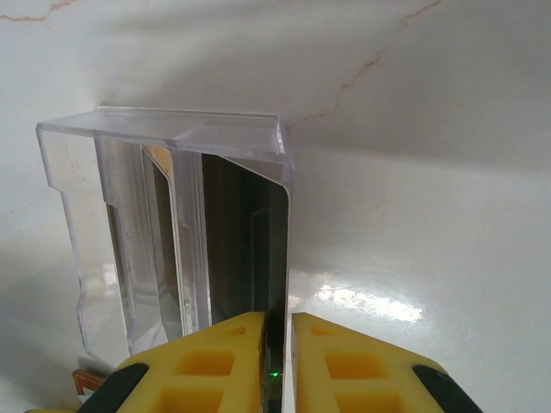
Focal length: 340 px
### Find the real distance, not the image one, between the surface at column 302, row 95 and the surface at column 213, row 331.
around 9.2cm

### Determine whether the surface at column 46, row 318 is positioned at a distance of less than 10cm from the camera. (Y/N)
N

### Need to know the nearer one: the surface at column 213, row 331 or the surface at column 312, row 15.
the surface at column 213, row 331

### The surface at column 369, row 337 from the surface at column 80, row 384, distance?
around 23.7cm

